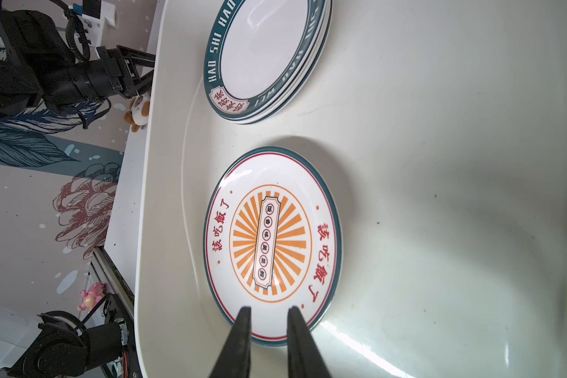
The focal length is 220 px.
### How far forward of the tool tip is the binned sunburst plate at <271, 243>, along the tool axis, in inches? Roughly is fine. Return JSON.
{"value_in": 5}

